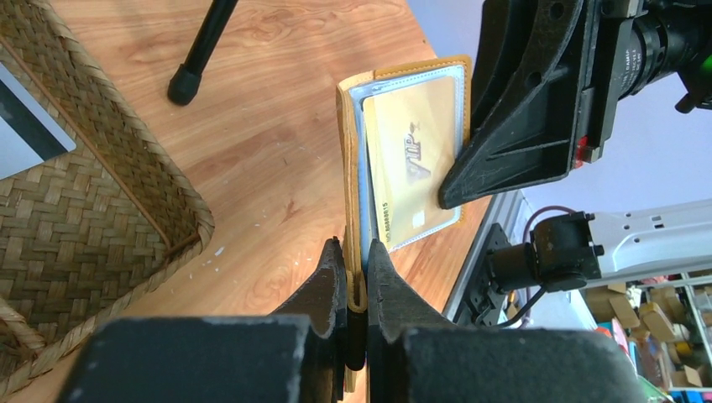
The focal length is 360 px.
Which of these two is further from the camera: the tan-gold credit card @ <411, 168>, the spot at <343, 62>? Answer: The spot at <343, 62>.
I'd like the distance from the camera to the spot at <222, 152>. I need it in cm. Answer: 28.2 centimeters.
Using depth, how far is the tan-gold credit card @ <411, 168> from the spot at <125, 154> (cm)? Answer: 16.2 centimeters.
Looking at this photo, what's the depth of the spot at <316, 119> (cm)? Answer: 37.6 centimeters.
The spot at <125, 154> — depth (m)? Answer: 0.205 meters.
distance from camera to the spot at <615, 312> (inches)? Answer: 146.2 inches.
